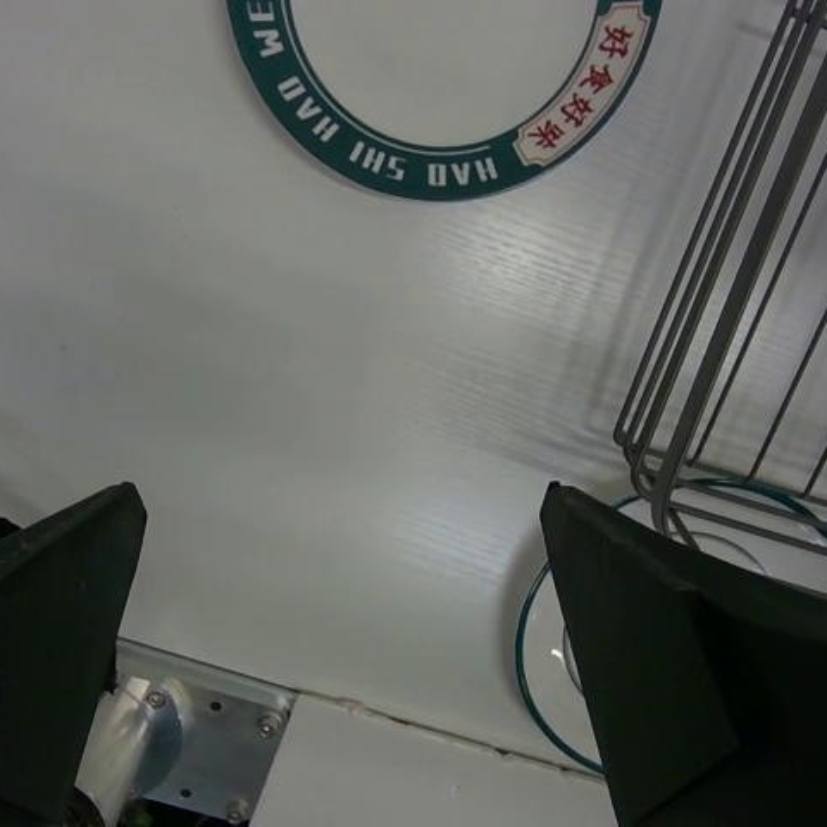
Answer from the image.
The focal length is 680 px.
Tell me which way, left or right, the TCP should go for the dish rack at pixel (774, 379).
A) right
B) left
A)
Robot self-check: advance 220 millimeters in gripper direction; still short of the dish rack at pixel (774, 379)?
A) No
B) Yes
A)
